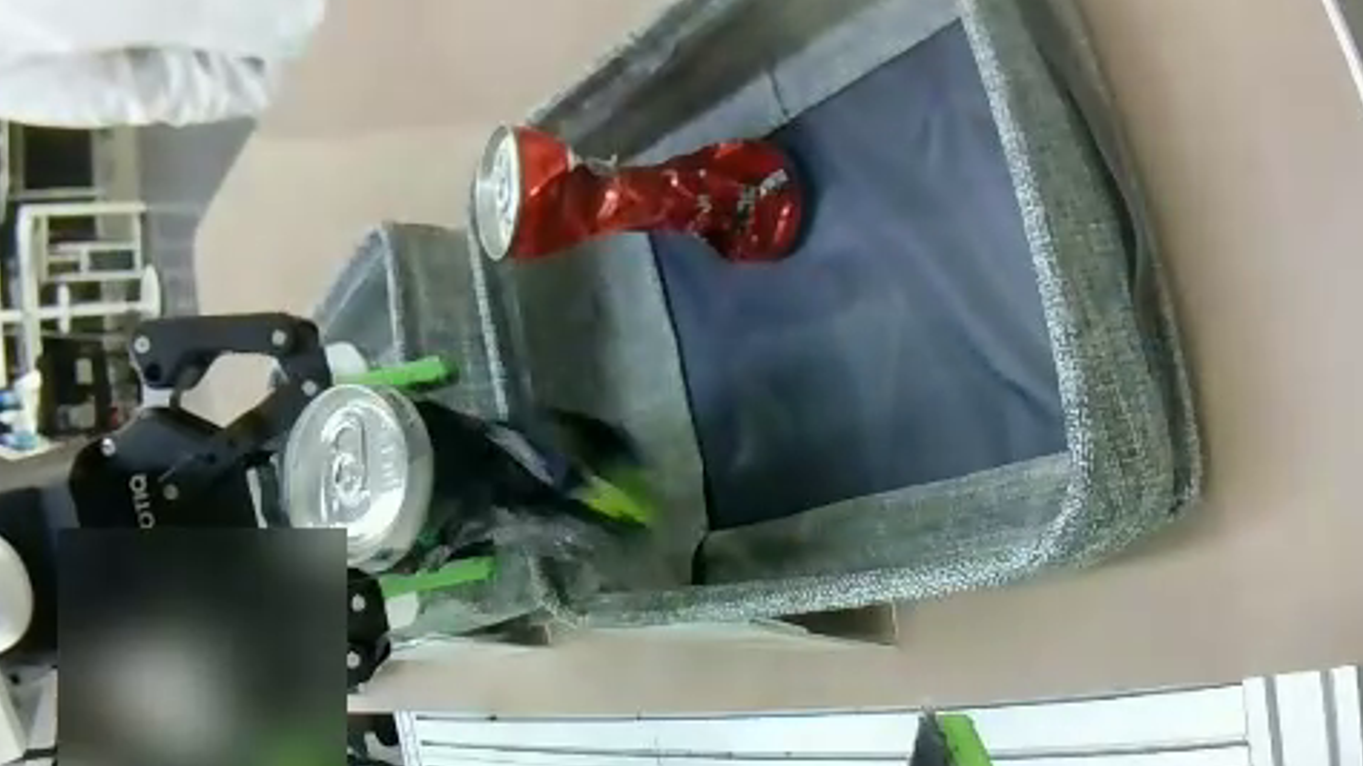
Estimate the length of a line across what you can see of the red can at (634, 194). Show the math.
Real size ≈ 13.4 cm
Edges: (474, 193), (804, 197)
Size in the image = √((804 - 474)² + (197 - 193)²) = 330 px
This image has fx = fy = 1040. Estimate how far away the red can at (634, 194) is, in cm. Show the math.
Depth = focal length × real size / size in the image = 1040 × 13.4 / 330 = 42.2 cm
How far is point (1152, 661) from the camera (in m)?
0.320
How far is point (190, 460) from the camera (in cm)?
32.2
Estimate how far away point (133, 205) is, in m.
5.204
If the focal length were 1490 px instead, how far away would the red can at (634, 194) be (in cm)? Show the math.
Depth = focal length × real size / size in the image = 1490 × 13.4 / 330 = 60.5 cm
